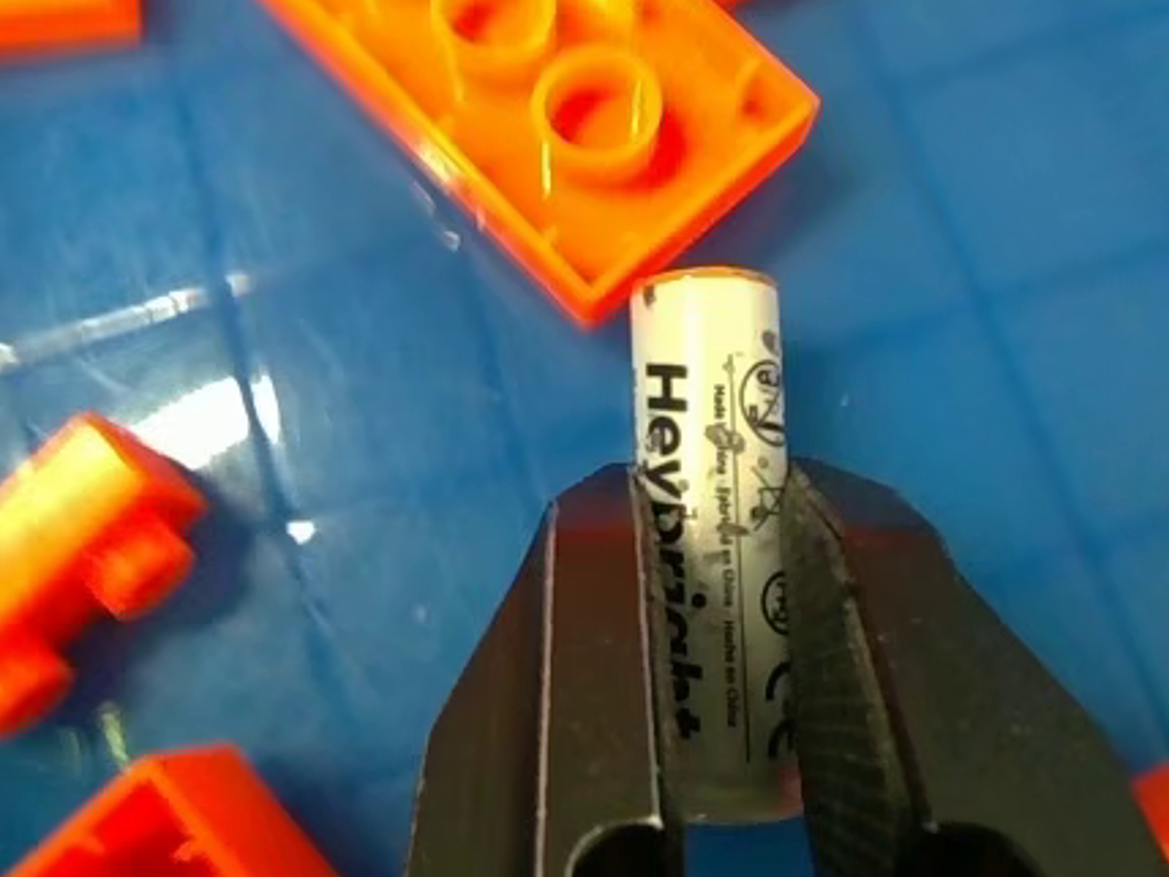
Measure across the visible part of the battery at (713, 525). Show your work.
Real span ~ 4.8 cm
Edges: (705, 270), (724, 820)
Span in pixels = sqrt((724 - 705)**2 + (820 - 270)**2) = 550 px
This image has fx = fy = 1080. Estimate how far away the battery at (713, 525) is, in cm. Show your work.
Depth = focal length * real span / span in pixels = 1080 * 4.8 / 550 = 9.4 cm
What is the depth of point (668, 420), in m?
0.097
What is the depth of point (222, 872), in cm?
9.2
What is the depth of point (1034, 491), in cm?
11.2
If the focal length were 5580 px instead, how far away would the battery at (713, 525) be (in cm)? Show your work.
Depth = focal length * real span / span in pixels = 5580 * 4.8 / 550 = 48.7 cm
